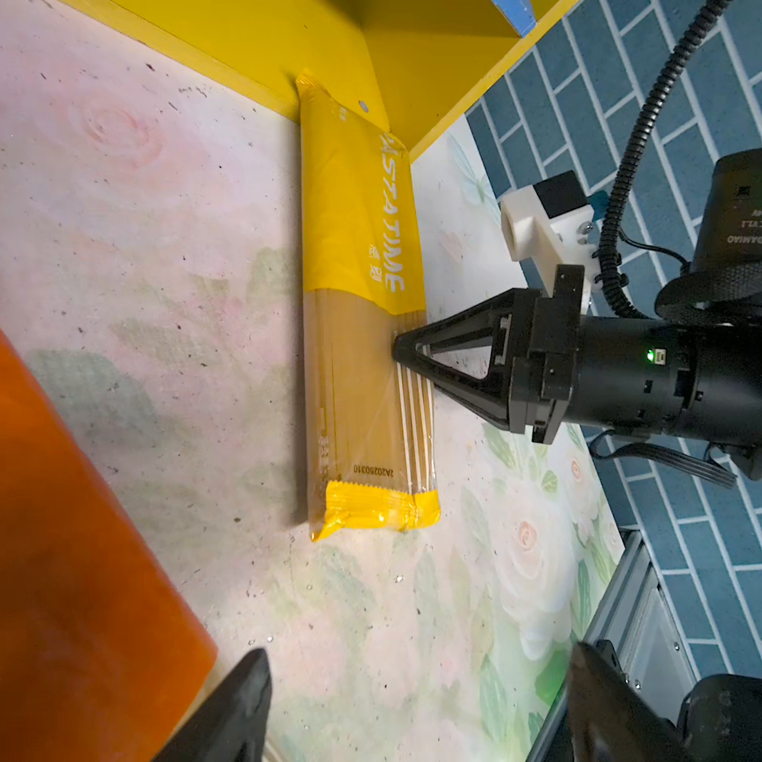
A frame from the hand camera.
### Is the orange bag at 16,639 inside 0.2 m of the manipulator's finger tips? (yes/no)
yes

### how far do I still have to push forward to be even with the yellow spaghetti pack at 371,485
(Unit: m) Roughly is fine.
0.11

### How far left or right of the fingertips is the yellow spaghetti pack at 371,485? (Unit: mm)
left by 20

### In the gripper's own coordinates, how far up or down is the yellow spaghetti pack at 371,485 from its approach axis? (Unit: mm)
down by 37

